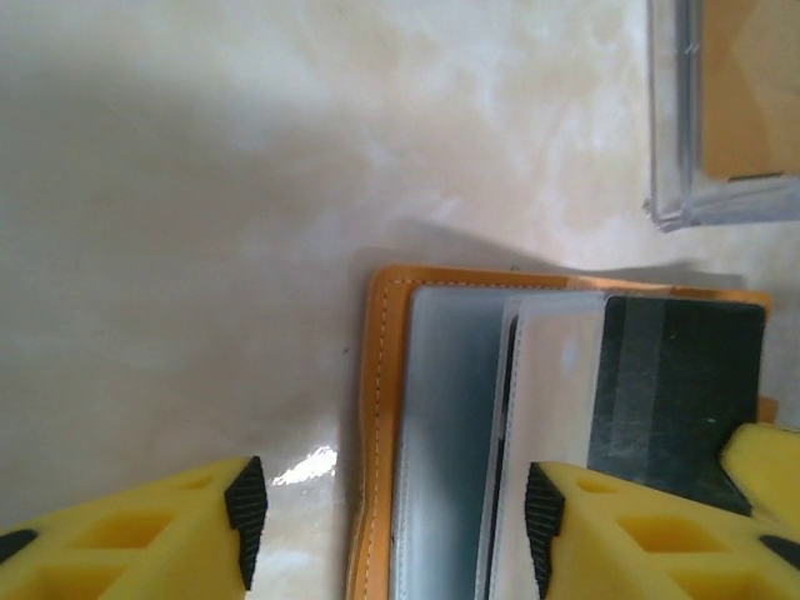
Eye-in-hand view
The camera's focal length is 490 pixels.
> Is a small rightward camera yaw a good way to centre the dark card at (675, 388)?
yes
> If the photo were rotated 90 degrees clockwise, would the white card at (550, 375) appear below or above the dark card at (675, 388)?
above
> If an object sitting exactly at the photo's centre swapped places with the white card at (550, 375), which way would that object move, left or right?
right
